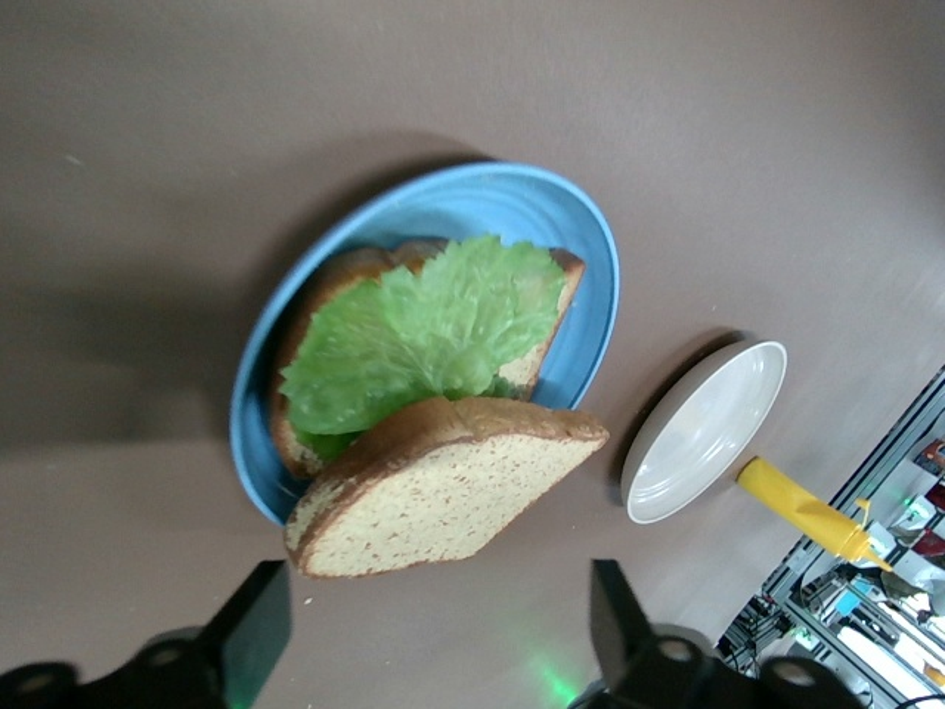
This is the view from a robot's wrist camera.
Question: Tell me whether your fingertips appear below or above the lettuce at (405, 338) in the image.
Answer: In the image, the fingertips are below the lettuce at (405, 338).

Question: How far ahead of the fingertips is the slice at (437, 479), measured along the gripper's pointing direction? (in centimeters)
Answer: Roughly 6 centimeters ahead of the tips.

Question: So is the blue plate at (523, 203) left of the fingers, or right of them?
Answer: That's right.

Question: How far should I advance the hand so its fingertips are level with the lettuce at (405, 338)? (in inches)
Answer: 2 inches in the pointing direction.

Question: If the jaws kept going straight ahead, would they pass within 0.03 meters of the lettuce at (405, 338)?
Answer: no

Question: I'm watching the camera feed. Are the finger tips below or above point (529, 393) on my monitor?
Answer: In the photo, the finger tips are below point (529, 393).

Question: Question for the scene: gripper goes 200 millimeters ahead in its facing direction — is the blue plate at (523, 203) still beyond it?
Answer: no

